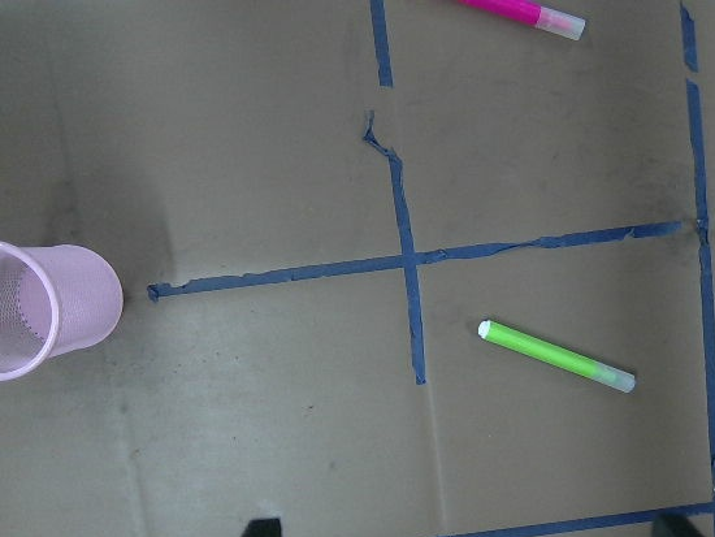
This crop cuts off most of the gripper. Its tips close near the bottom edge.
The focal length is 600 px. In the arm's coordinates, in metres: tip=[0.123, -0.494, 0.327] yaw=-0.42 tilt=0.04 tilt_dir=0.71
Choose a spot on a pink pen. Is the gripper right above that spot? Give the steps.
Pink pen: pixel (544, 18)
Where the gripper would land: (427, 361)
Offset right in the image ≈ 0.089 m
Offset up in the image ≈ 0.261 m
Image right, in the arm's axes = (cos(yaw), sin(yaw)) = (cos(-0.42), sin(-0.42)) = (0.913, -0.408)
Image up, in the arm's axes = (-sin(yaw), cos(yaw)) = (0.408, 0.913)
Move = offset right × image right + offset up × image up = 0.089 × (0.913, -0.408) + 0.261 × (0.408, 0.913) = (0.188, 0.202) m
New position = tip + move = (0.123, -0.494) + (0.188, 0.202) = (0.311, -0.292) m
Distance to move = √(0.188² + 0.202²) = 0.276 m
Lined up (within 0.02 m)? 0.276 ≥ 0.02, so no
